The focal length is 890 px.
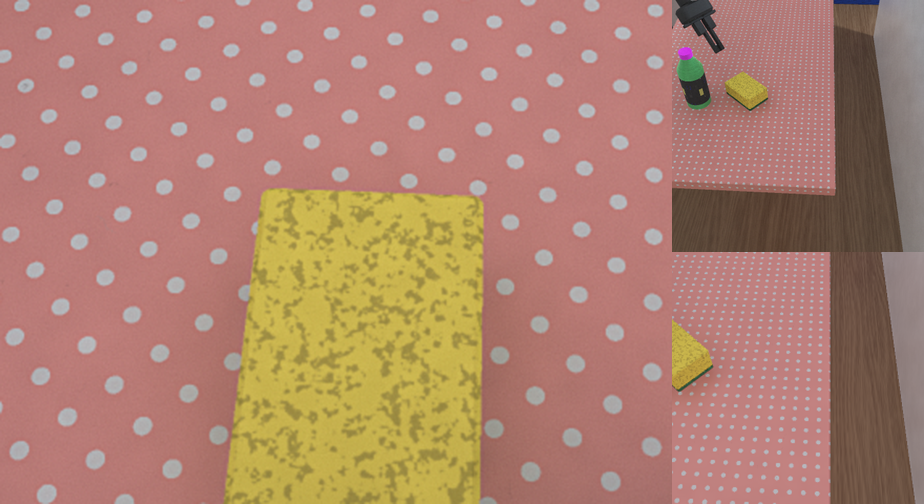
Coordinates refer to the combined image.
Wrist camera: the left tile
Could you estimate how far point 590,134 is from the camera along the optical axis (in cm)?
29.4

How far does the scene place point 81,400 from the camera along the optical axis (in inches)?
10.48

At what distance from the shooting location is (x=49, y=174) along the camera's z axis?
0.30m

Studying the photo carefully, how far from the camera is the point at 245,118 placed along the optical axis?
0.31 m

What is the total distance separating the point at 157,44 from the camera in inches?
12.67

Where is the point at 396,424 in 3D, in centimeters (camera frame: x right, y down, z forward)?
(1.5, 4.2, 21.6)

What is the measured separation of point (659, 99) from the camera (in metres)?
0.30

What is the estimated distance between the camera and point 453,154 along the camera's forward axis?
0.29 meters

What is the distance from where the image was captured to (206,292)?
278mm
